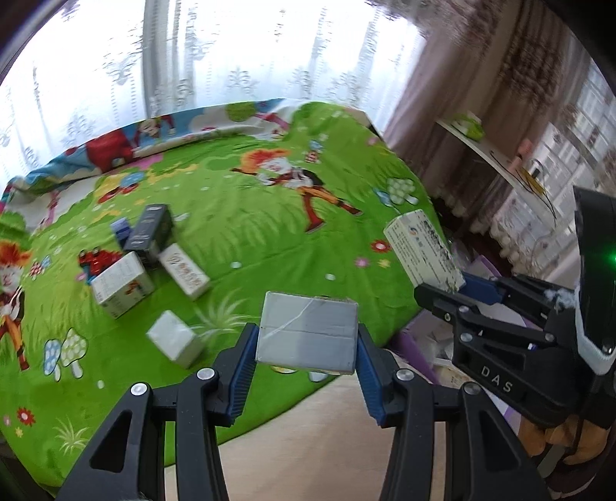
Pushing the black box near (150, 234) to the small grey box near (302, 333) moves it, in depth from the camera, closer
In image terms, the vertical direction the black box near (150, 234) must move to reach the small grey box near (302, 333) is down.
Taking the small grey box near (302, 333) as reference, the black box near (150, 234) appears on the left side in the photo.
